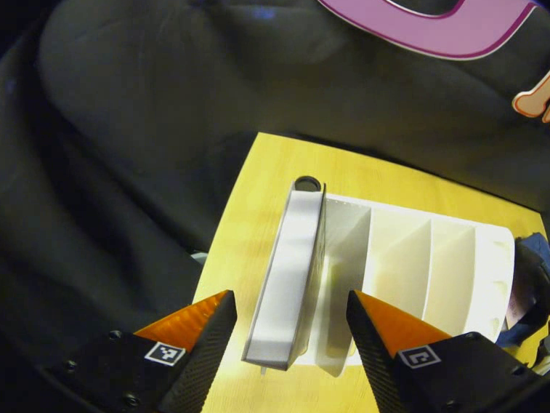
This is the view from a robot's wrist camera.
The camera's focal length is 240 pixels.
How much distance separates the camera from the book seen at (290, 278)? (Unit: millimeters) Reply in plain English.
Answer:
In camera coordinates, the book seen at (290, 278) has a depth of 157 mm.
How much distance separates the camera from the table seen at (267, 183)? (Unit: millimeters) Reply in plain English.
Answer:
In camera coordinates, the table seen at (267, 183) has a depth of 472 mm.
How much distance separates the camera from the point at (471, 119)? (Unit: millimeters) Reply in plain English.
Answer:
In camera coordinates, the point at (471, 119) has a depth of 300 mm.
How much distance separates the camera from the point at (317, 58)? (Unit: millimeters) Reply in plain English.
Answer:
In camera coordinates, the point at (317, 58) has a depth of 297 mm.
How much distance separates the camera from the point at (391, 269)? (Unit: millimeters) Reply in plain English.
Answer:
In camera coordinates, the point at (391, 269) has a depth of 319 mm.
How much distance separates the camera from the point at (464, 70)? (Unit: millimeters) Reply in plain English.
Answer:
In camera coordinates, the point at (464, 70) has a depth of 210 mm.
